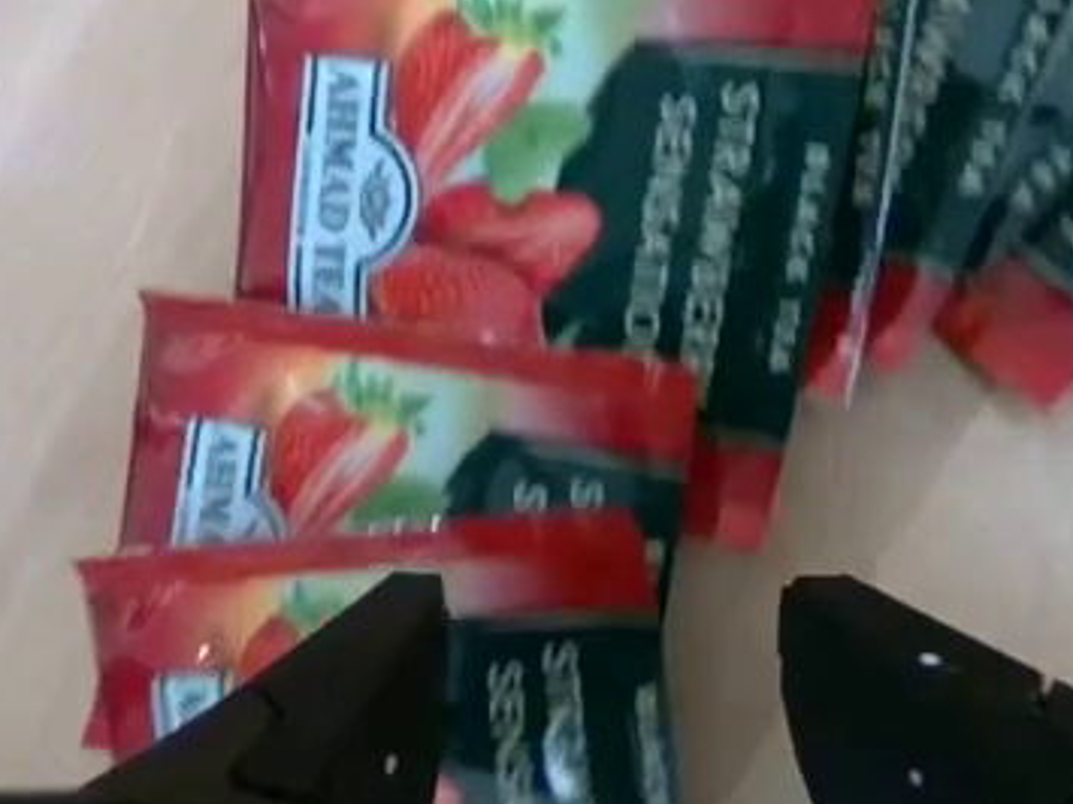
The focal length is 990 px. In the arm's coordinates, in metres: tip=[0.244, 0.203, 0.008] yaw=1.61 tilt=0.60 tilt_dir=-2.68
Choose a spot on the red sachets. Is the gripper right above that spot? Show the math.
Red sachets: pixel (545, 152)
Going straight down, the gripper lands at: (621, 597)
Error right in the image ~ -0.006 m
Error up in the image ~ 0.050 m
Image right, in the arm's axes = (cos(yaw), sin(yaw)) = (cos(1.61), sin(1.61)) = (-0.039, 0.999)
Image up, in the arm's axes = (-sin(yaw), cos(yaw)) = (-0.999, -0.039)
Move = error right * image right + error up * image up = -0.006 * (-0.039, 0.999) + 0.050 * (-0.999, -0.039) = (-0.050, -0.008) m
Target = tip + move = (0.244, 0.203) + (-0.050, -0.008) = (0.194, 0.195) m
Distance to move = sqrt((-0.050)**2 + (-0.008)**2) = 0.051 m
Lined up (within 0.02 m)? 0.051 >= 0.02, so no
